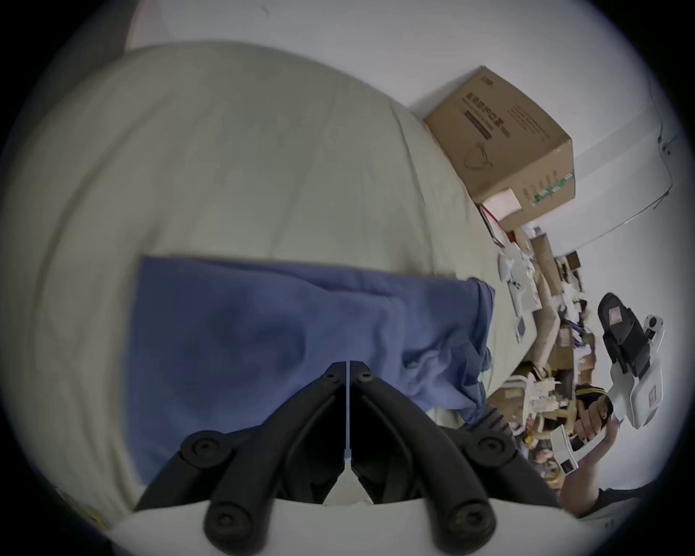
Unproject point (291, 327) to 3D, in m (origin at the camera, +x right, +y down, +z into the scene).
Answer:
(-0.042, 0.037, 0.150)

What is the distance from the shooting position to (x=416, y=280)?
245mm

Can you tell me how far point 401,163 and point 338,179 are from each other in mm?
213

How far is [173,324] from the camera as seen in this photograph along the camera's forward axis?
0.342 feet

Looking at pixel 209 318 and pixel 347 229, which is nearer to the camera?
pixel 209 318

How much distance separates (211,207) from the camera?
151 mm

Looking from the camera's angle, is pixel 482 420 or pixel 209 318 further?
pixel 482 420

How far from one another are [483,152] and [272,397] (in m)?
0.960

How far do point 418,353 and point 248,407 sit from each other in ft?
0.594

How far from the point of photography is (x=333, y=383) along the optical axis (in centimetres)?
8.1

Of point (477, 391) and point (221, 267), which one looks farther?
point (477, 391)

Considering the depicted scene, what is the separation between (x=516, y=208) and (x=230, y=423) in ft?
3.598

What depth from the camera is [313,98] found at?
1.059ft

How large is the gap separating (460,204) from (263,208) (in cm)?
54.7

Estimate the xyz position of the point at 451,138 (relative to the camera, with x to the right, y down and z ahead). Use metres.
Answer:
(0.471, -0.638, 0.720)

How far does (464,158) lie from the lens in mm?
675

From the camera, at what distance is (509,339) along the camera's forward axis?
440mm

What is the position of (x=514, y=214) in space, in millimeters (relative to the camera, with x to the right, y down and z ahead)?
(778, -303, 725)

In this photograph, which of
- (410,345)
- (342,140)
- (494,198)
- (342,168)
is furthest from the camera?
(494,198)

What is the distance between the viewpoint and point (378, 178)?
30.6cm

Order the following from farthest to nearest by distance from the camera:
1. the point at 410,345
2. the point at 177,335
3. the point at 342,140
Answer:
the point at 342,140 → the point at 410,345 → the point at 177,335

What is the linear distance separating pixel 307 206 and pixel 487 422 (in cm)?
42.1

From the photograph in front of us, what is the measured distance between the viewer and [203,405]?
3.95 inches
